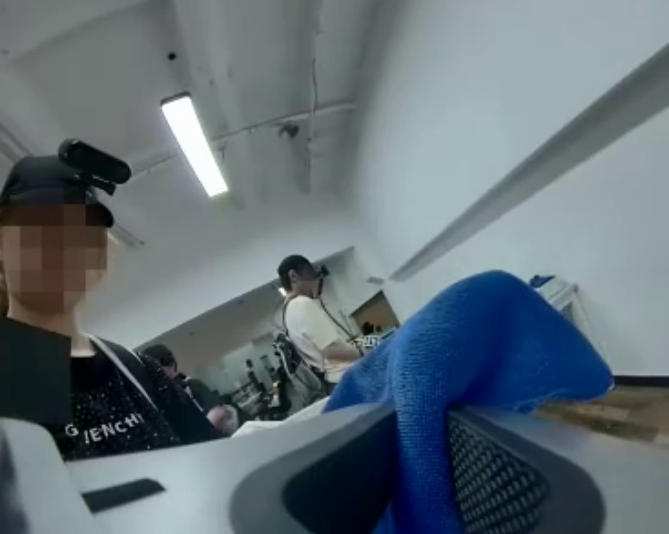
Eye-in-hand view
How far away from the viewer does the spot at 349,117 sit? [metres] Answer in a sentence.

Measured from the camera, the spot at 349,117 is 2.9 m away.

distance from camera to the spot at 514,53? [metres] Answer in a sentence.

The distance from the camera to the spot at 514,53 is 0.9 m.

How far off is the spot at 474,261 from whoever took this picture? [metres] Answer in a sentence.

The estimated depth of the spot at 474,261 from the camera is 2.1 m.

Can you estimate how far the spot at 463,356 is from the spot at 194,154? [metres] Answer in a sentence.

The straight-line distance between the spot at 194,154 and the spot at 463,356 is 2.7 m.

